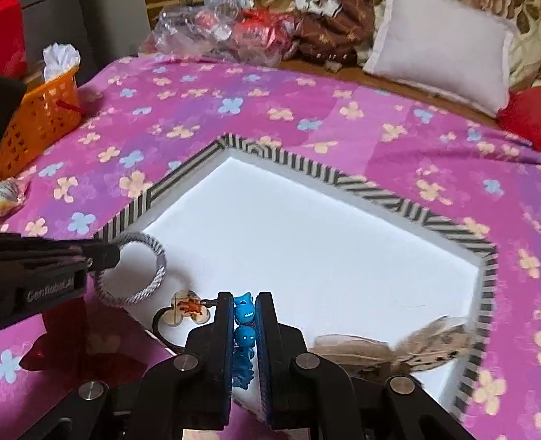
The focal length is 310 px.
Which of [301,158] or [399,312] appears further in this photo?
[301,158]

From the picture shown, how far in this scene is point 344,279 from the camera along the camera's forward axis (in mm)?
258

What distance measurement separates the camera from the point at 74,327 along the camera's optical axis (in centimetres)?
20.1

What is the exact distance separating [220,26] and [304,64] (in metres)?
0.282

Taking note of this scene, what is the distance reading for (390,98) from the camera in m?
0.512

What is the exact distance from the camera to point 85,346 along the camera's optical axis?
0.674 ft

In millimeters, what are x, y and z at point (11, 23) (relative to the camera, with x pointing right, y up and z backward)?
(-416, 336, -287)

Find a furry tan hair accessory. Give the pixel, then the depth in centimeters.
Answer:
(398,350), 18.2 centimeters

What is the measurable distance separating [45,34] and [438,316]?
148.3 centimetres

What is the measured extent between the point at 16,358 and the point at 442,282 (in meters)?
0.407

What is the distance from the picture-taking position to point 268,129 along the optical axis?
438 mm

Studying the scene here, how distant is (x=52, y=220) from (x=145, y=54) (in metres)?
0.724

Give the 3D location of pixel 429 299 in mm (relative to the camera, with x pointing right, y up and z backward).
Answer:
(143, -69, -240)

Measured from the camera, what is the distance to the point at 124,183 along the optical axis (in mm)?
346

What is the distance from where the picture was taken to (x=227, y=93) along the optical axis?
53.4 centimetres

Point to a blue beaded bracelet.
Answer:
[245,326]

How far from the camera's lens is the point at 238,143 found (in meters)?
0.357

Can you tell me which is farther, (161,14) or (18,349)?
(161,14)

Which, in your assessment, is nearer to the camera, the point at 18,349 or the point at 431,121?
the point at 18,349
